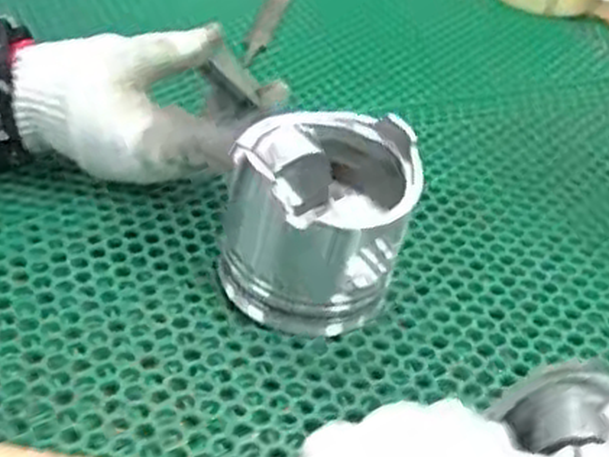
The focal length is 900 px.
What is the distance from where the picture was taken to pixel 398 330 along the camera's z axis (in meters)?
0.465

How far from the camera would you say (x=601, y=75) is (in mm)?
729

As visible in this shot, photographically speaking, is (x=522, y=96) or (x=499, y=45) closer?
(x=522, y=96)

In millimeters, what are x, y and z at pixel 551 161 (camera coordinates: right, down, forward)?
(173, -47, 622)

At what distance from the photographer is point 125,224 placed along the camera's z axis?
508 millimetres

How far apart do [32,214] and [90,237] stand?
0.038m

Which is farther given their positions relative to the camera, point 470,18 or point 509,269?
point 470,18

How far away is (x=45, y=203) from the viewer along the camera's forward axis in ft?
1.694

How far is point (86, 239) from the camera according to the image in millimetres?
497

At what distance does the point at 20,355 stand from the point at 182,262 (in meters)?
0.102

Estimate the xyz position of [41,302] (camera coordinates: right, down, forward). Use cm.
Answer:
(-13.4, 3.8, 45.8)

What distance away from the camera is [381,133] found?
46.1 cm

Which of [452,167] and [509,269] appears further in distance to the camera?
[452,167]

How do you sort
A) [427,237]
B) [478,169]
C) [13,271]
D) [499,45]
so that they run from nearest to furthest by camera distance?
[13,271], [427,237], [478,169], [499,45]

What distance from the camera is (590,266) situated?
52.1 centimetres

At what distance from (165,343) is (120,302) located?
39 millimetres

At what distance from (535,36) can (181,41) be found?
422mm

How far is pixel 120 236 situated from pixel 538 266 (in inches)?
9.44

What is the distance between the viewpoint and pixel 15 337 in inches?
17.22

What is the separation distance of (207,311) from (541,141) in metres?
0.303

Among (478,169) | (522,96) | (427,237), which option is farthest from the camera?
(522,96)

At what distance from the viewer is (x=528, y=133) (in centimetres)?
64.9

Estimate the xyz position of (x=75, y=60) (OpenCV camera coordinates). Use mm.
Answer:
(-126, -93, 494)
